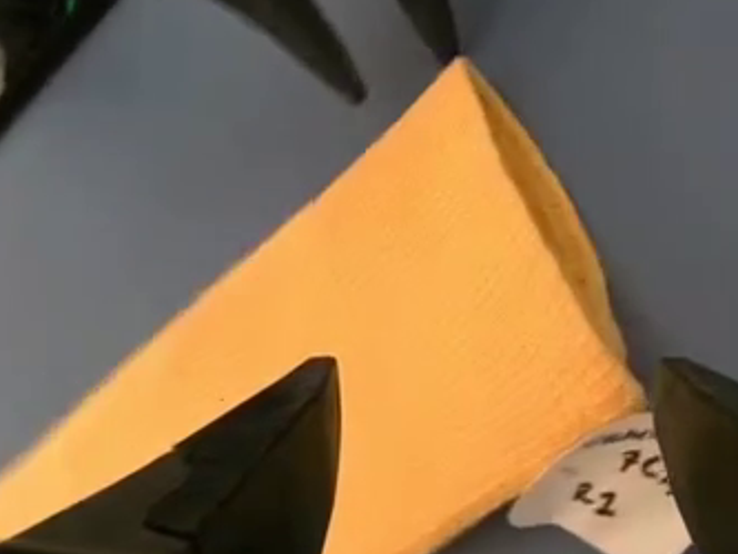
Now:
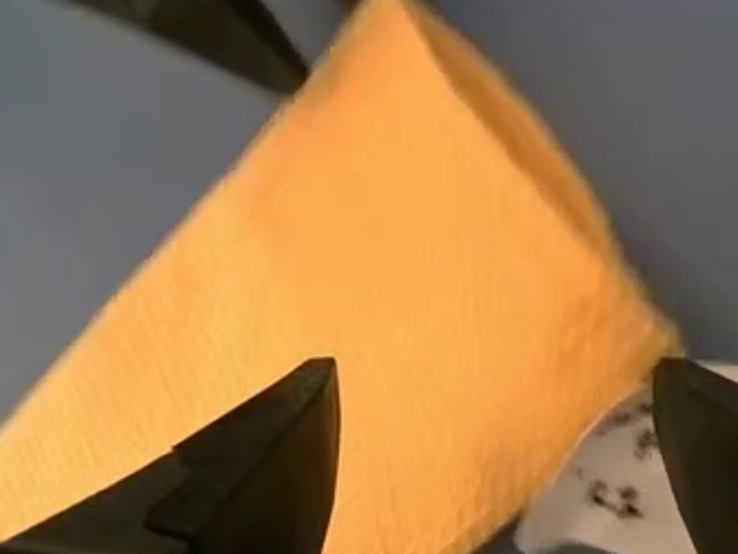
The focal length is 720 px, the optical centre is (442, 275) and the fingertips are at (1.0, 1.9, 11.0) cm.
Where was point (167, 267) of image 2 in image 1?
[242, 280]
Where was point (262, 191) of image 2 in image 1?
[332, 222]
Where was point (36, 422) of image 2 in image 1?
[93, 417]
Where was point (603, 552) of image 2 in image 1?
[581, 541]
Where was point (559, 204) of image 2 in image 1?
[561, 255]
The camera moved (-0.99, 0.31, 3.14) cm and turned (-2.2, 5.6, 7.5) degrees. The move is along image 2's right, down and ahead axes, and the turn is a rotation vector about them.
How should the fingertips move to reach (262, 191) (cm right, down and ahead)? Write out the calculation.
Same point in image 1: (332, 222)
Lens distortion: small
With the camera's turn undone = (332, 222) rotated by (2.2, -5.6, -7.5) degrees = (250, 213)
Disparity in y = 213 - 191 = 22 px
Pixels from centre = 213 - 275 = -62 px
Depth = (focal length · move down - pixels from centre · move ahead) / disparity = (720 · 0.31 - (-62) · 3.14) / 22 = (223.2 - (-194.68)) / 22 = 417.88 / 22 = 19.0 cm
Right of the camera = (x - centre x) · depth / focal length = (262 - 442) · 19.0 / 720 = -4.8 cm
Down from the camera = (y - centre y) · depth / focal length = (191 - 275) · 19.0 / 720 = -2.2 cm
Offset = (right, down, depth) - fingertips = (-4.8, -2.2, 19.0) - (1.0, 1.9, 11.0) = (-5.8, -4.1, 8.0) cm
Between the fingers? no
